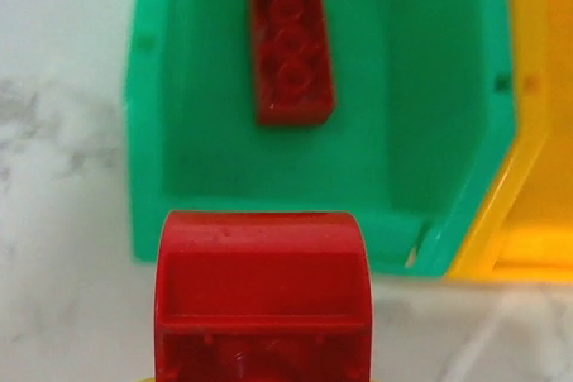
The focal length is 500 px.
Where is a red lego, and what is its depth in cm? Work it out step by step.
Pixel: (294, 90)
Edge pixels: (252, 50), (328, 45)
Size in the image = √((328 − 252)² + (50 − 45)²) = 76 px
True size ≈ 3.3 cm
Distance from the camera = focal length × true size ÷ size in the image = 500 × 3.3 ÷ 76 = 21.7 cm
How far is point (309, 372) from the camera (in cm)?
7.5
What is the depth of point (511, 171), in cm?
16.4
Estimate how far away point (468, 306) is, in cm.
22.7
